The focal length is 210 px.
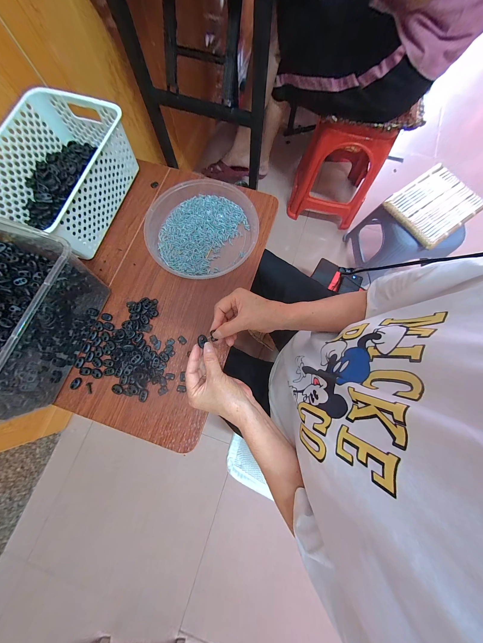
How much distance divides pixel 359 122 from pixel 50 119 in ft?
2.81

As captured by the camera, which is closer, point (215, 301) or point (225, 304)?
point (225, 304)

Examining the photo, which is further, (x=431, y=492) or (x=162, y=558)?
(x=162, y=558)

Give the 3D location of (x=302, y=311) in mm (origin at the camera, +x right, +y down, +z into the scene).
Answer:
(97, -16, 332)

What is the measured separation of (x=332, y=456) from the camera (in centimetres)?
21.6

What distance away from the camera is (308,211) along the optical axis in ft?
3.55

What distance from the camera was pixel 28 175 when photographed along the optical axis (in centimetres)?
44.4

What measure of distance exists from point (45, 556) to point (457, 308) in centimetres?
134.7

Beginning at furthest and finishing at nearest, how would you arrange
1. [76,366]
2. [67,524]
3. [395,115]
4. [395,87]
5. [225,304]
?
[67,524], [395,115], [395,87], [76,366], [225,304]

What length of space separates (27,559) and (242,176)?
5.802ft

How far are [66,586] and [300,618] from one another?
835 mm

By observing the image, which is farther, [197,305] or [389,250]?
[389,250]

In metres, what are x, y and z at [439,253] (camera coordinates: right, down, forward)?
(0.715, -0.246, 0.747)

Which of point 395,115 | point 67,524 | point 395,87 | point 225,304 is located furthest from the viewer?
point 67,524

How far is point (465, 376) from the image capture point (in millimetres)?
148

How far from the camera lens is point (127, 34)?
1.803 ft

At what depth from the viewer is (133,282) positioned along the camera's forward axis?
17.53 inches

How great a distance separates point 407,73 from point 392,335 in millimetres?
800

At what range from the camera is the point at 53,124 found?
0.46m

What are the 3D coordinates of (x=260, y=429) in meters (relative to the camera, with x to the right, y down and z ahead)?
(0.026, 0.151, 0.286)

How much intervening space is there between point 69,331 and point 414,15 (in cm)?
99.4

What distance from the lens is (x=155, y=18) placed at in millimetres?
513

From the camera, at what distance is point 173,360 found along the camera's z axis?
0.40 meters
